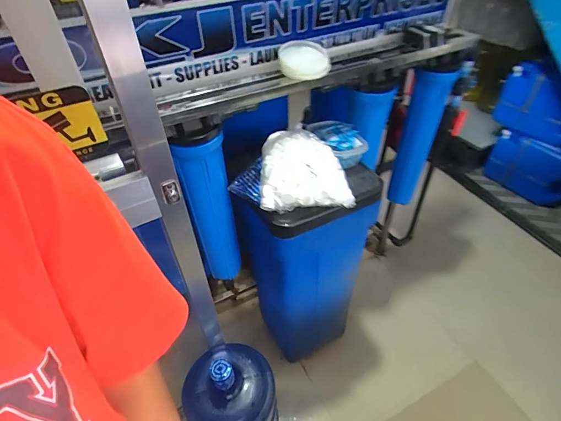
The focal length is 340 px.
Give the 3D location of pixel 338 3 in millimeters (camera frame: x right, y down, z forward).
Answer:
(129, -462, 755)

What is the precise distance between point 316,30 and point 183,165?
44.9 centimetres

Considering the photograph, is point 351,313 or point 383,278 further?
point 383,278

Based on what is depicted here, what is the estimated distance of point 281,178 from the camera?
0.77 m

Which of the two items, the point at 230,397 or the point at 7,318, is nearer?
the point at 7,318

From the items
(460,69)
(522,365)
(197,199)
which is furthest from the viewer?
(522,365)

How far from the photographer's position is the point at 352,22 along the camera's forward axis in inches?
32.10

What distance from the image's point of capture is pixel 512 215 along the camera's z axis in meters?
1.81

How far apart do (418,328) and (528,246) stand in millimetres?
764

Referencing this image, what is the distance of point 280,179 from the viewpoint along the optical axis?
772 millimetres

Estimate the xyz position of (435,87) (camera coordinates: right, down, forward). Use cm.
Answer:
(44.6, -35.4, 97.9)

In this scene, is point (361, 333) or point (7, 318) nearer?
point (7, 318)

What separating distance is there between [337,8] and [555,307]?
5.333 feet

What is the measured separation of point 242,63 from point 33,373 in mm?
729

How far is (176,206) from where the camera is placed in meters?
0.63

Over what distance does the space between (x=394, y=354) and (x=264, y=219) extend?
88.2 cm

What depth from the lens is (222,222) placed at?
911 mm

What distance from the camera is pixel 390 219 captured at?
159.7 centimetres

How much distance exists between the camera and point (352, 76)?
810 mm

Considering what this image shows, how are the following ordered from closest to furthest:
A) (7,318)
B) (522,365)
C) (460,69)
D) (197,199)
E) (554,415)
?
1. (7,318)
2. (197,199)
3. (460,69)
4. (554,415)
5. (522,365)

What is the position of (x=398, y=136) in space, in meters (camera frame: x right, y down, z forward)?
(0.442, -0.277, 1.269)

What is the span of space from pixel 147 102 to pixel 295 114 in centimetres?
110.8

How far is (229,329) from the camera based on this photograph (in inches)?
57.34
